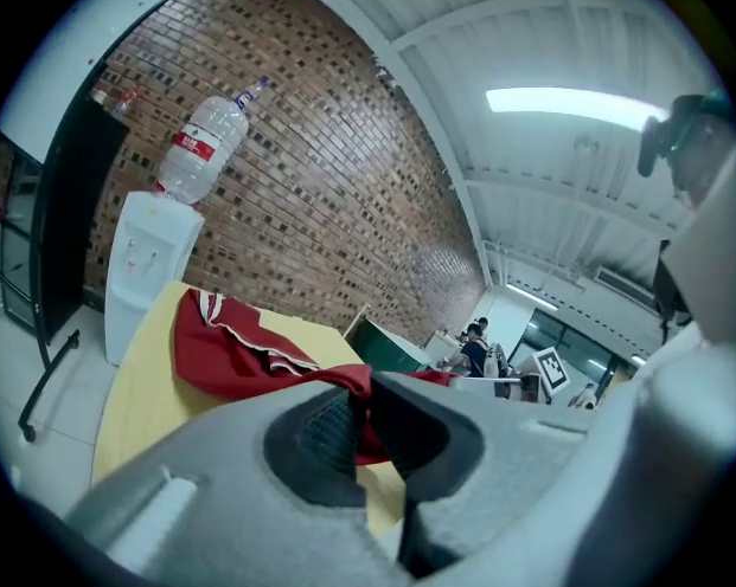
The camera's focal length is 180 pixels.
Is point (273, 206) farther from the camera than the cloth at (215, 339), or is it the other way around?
My answer is point (273, 206).
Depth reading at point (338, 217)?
I'd estimate 122.6 cm.
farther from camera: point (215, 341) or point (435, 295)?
Point (435, 295) is farther.
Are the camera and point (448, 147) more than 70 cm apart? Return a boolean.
True
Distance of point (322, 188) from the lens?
I'd say 106.6 cm.
